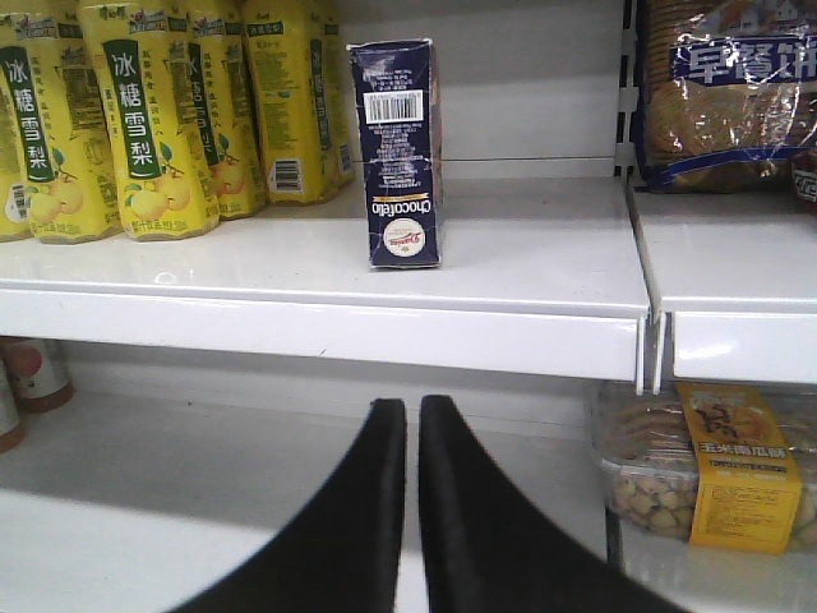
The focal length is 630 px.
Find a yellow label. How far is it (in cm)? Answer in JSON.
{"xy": [749, 488], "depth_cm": 49.5}
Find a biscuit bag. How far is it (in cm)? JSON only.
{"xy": [728, 67], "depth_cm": 46.4}
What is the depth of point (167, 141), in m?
0.445
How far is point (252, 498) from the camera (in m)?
0.662
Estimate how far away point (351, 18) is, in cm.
61.5
